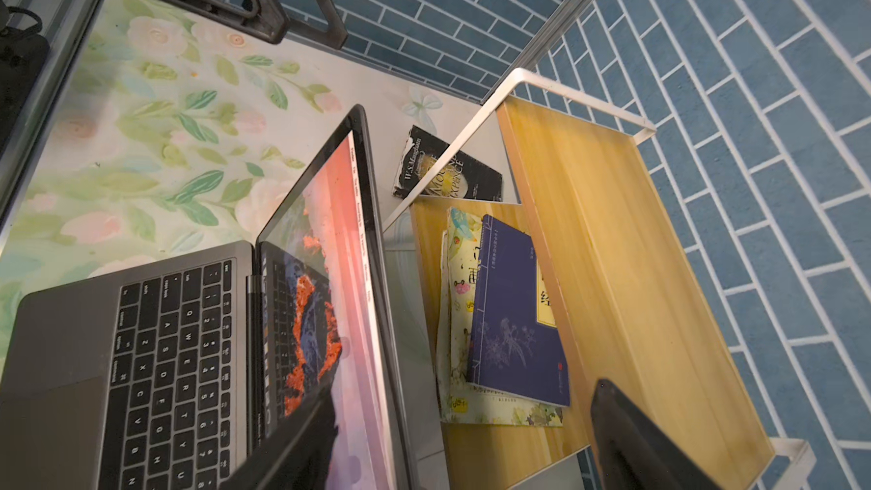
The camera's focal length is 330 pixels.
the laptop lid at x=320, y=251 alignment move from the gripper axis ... 9.6 centimeters left, 4.3 centimeters down.
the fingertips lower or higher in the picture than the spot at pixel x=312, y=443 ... Higher.
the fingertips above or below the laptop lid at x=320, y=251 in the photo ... Below.
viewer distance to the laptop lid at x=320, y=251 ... 23.3 centimeters.
